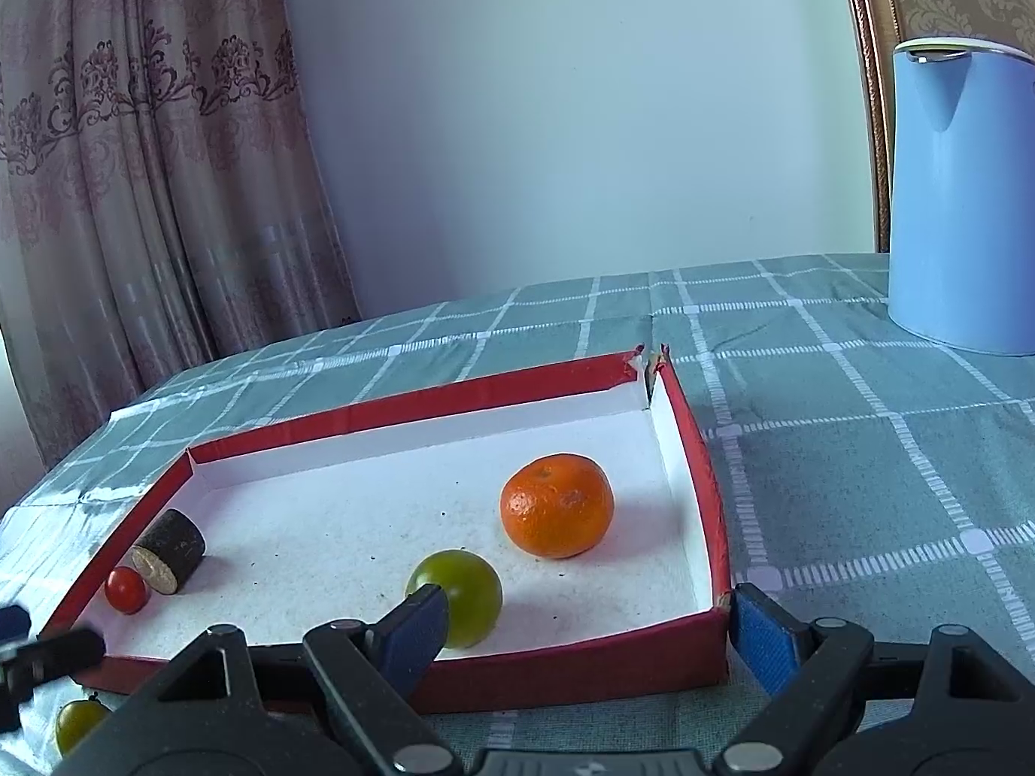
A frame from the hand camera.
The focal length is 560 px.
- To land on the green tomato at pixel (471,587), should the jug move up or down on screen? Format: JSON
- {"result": "down"}
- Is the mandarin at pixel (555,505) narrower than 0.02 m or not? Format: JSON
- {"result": false}
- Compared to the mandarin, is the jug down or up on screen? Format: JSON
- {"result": "up"}
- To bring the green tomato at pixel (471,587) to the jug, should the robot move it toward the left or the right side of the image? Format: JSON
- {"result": "right"}
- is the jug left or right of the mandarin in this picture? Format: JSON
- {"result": "right"}
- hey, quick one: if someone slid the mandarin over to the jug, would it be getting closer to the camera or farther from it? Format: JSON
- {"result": "farther"}
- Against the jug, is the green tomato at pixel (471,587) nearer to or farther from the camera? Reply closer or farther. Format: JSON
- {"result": "closer"}
